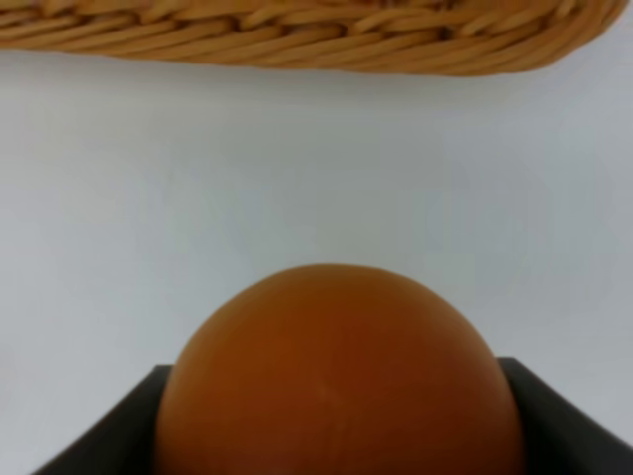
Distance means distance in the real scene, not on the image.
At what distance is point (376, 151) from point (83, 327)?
0.395 ft

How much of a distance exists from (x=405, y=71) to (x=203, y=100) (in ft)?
0.30

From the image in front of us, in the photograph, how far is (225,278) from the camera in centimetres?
21.1

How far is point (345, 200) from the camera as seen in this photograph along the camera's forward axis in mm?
212

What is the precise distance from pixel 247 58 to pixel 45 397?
0.460 feet

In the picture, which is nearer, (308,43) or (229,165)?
(308,43)

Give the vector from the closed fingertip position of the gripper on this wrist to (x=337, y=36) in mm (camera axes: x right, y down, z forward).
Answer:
(1, -81, 28)

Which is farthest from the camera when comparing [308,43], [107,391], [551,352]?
[551,352]

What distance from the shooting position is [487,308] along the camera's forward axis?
8.25 inches

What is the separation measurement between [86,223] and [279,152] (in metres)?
0.07

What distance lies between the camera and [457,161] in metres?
0.21

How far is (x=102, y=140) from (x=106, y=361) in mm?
79

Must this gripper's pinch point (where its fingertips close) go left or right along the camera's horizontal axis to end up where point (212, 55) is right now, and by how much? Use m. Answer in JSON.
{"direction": "left", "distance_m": 0.030}

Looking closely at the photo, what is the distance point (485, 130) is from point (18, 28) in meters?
0.15

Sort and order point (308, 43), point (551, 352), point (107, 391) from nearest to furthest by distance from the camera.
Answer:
point (107, 391) → point (308, 43) → point (551, 352)

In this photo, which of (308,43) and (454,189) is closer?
(308,43)

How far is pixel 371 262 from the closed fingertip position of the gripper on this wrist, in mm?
95

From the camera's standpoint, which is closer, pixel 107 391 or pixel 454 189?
pixel 107 391

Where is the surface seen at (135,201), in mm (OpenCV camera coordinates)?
(-64, -14, 213)

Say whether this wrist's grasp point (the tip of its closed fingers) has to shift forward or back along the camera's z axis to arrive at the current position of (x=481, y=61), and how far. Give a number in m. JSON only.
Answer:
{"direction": "forward", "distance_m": 0.026}

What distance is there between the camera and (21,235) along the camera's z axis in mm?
213

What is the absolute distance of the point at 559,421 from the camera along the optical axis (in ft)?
0.35

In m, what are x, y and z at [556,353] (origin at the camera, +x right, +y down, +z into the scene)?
(0.083, 0.039, 0.208)

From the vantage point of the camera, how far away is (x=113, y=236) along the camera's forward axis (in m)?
0.21

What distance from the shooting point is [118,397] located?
207 millimetres

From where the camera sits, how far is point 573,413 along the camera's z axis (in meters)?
0.11

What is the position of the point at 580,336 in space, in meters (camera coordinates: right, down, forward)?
(0.092, 0.033, 0.209)
